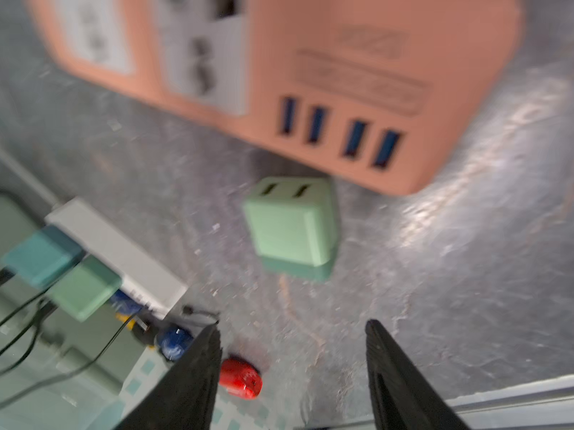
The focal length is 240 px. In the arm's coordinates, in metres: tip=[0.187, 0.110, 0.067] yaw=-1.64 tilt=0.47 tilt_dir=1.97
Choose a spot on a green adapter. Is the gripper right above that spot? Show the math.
Green adapter: pixel (292, 227)
Where the gripper would land: (321, 273)
Offset right in the picture ≈ -0.017 m
Offset up in the picture ≈ 0.021 m
Picture right, in the arm's axes = (cos(yaw), sin(yaw)) = (cos(-1.64), sin(-1.64)) = (-0.069, -0.998)
Picture up, in the arm's axes = (-sin(yaw), cos(yaw)) = (0.998, -0.069)
Move = offset right * picture right + offset up * picture up = -0.017 * (-0.069, -0.998) + 0.021 * (0.998, -0.069) = (0.022, 0.016) m
New position = tip + move = (0.187, 0.110) + (0.022, 0.016) = (0.209, 0.126) m
Distance to move = sqrt(0.022^2 + 0.016^2) = 0.027 m
Lined up (within 0.02 m)? 0.027 >= 0.02, so no
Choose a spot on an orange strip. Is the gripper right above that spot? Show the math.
Orange strip: pixel (324, 74)
Where the gripper would land: (321, 273)
Offset right in the picture ≈ -0.005 m
Offset up in the picture ≈ 0.085 m
Picture right, in the arm's axes = (cos(yaw), sin(yaw)) = (cos(-1.64), sin(-1.64)) = (-0.069, -0.998)
Picture up, in the arm's axes = (-sin(yaw), cos(yaw)) = (0.998, -0.069)
Move = offset right * picture right + offset up * picture up = -0.005 * (-0.069, -0.998) + 0.085 * (0.998, -0.069) = (0.085, -0.001) m
New position = tip + move = (0.187, 0.110) + (0.085, -0.001) = (0.272, 0.109) m
Distance to move = sqrt(0.085^2 + (-0.001)^2) = 0.085 m
Lined up (within 0.02 m)? 0.085 >= 0.02, so no
